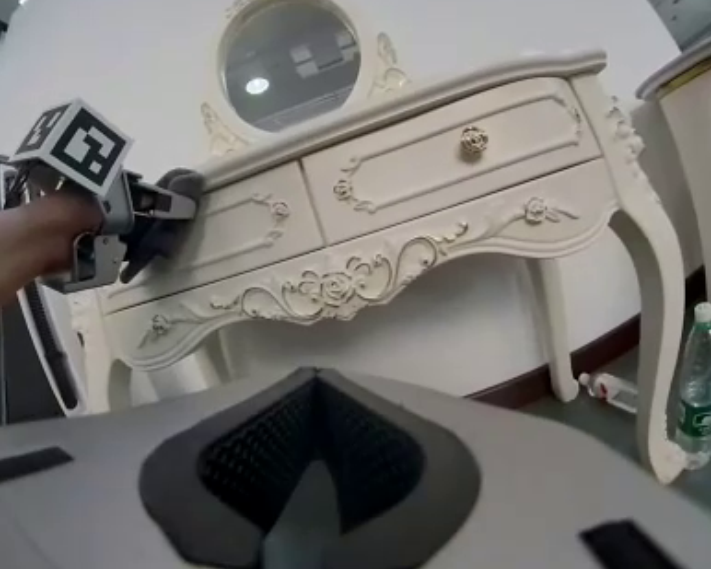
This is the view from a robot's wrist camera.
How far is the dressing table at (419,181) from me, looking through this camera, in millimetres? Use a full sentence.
Relative to the camera, the dressing table at (419,181) sits at a depth of 311 millimetres.
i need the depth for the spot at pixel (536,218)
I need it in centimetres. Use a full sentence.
From where the picture was taken, the spot at pixel (536,218) is about 28.8 centimetres away.
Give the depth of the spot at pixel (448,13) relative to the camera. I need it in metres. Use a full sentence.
The distance between the lens and the spot at pixel (448,13) is 0.605 metres.
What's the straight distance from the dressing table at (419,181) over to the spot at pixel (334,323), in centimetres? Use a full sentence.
The estimated distance from the spot at pixel (334,323) to the dressing table at (419,181) is 52.6 centimetres.
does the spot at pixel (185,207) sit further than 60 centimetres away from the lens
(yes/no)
No.
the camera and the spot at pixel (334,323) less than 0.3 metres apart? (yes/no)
No.
